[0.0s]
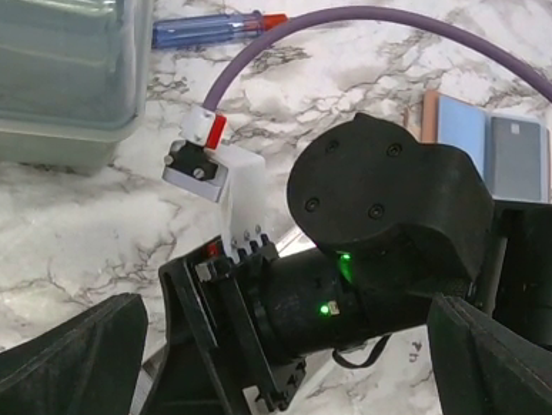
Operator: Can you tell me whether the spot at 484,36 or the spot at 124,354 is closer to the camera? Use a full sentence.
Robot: Looking at the spot at 484,36 and the spot at 124,354, the camera sits closer to the spot at 124,354.
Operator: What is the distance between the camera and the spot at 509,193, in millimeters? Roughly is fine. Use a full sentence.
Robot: The picture puts the spot at 509,193 at a depth of 540 mm.
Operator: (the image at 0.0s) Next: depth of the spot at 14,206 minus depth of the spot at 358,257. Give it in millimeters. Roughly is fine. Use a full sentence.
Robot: The camera's distance to the spot at 14,206 is greater than its distance to the spot at 358,257 by 202 mm.
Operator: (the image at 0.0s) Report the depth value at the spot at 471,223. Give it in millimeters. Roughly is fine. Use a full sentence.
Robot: The depth of the spot at 471,223 is 214 mm.
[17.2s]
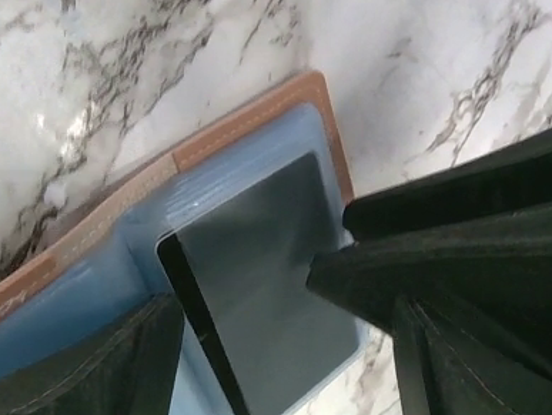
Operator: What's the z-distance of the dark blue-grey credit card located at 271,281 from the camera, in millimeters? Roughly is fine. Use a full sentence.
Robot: The picture puts the dark blue-grey credit card located at 271,281 at a depth of 170 mm.
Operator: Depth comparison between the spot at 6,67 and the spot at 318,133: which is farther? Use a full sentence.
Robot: In terms of distance to the camera, between the spot at 6,67 and the spot at 318,133 the larger belongs to the spot at 318,133.
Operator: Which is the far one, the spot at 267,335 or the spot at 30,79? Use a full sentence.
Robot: Of the two, the spot at 267,335 and the spot at 30,79, the farther is the spot at 267,335.
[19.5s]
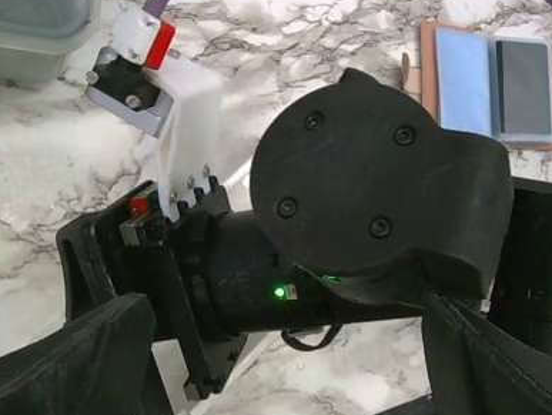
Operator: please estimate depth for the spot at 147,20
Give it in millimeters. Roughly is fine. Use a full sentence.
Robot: In this image, the depth of the spot at 147,20 is roughly 213 mm.
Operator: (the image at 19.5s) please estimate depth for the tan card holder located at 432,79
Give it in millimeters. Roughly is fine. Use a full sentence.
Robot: The range from the camera to the tan card holder located at 432,79 is 485 mm.
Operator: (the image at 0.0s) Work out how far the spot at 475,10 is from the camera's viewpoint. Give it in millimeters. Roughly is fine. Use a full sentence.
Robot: From where the picture was taken, the spot at 475,10 is about 613 mm away.
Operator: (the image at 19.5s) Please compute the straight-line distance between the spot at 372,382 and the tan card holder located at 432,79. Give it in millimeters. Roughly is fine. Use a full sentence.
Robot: From the spot at 372,382 to the tan card holder located at 432,79 it is 264 mm.
